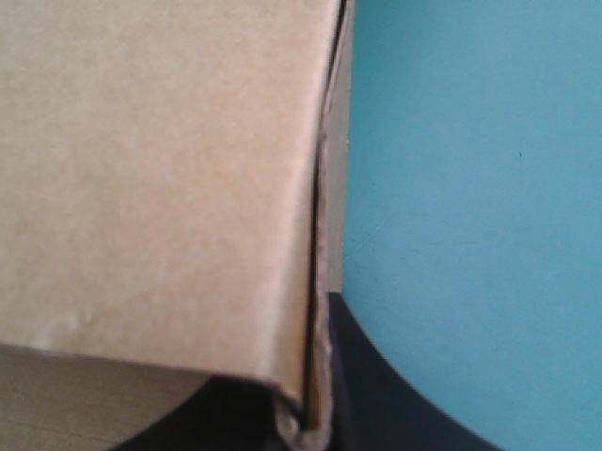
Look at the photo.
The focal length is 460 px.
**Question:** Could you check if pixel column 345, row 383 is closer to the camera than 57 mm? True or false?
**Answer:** False.

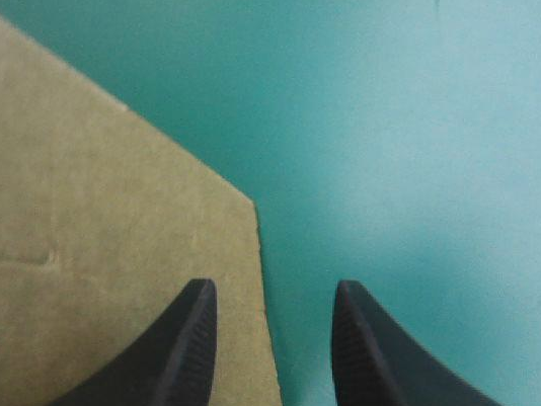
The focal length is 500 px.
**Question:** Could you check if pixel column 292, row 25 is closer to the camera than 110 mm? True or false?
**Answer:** False.

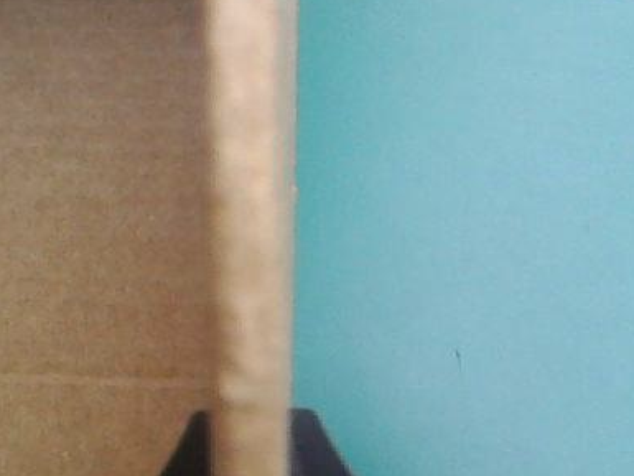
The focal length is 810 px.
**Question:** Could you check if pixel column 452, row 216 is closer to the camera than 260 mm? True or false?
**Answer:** False.

